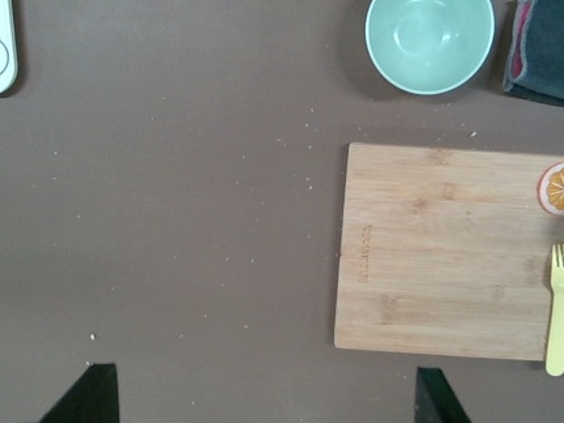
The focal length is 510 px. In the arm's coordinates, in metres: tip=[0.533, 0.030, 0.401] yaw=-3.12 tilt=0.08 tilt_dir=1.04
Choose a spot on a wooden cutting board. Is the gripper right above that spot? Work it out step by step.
Wooden cutting board: at (448, 231)
Going straight down, the gripper lands at: (307, 181)
Offset right in the picture ≈ 0.154 m
Offset up in the picture ≈ -0.054 m
Picture right, in the arm's axes = (cos(yaw), sin(yaw)) = (cos(-3.12), sin(-3.12)) = (-1.000, -0.022)
Picture up, in the arm's axes = (-sin(yaw), cos(yaw)) = (0.022, -1.000)
Move = offset right × picture right + offset up × picture up = 0.154 × (-1.000, -0.022) + (-0.054) × (0.022, -1.000) = (-0.155, 0.051) m
New position = tip + move = (0.533, 0.030) + (-0.155, 0.051) = (0.378, 0.081) m
Distance to move = √((-0.155)² + 0.051²) = 0.163 m
Lined up (within 0.02 m)? 0.163 ≥ 0.02, so no
